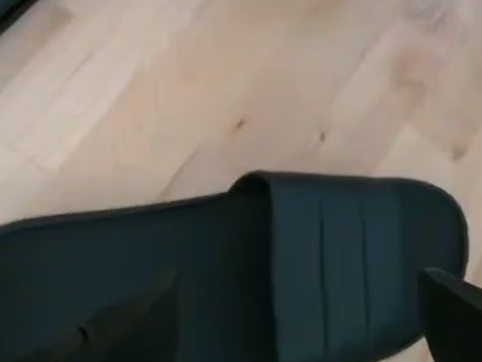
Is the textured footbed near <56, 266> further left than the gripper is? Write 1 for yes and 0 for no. 1
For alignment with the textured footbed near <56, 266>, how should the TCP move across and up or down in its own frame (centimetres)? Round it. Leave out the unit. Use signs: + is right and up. (-10, -3)
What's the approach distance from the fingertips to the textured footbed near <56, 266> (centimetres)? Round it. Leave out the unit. 6
